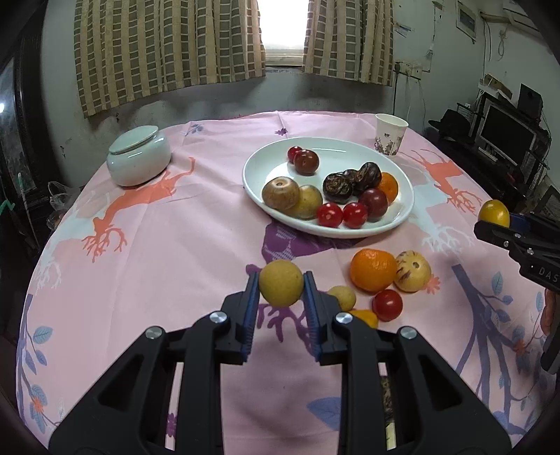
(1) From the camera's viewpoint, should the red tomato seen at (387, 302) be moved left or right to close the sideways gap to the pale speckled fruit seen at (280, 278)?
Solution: Left
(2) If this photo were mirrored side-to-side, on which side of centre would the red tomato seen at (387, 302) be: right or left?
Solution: Left
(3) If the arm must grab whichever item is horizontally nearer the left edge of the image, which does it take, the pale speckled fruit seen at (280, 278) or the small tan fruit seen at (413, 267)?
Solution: The pale speckled fruit
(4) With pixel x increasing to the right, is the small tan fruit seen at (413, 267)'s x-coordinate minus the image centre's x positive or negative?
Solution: Positive
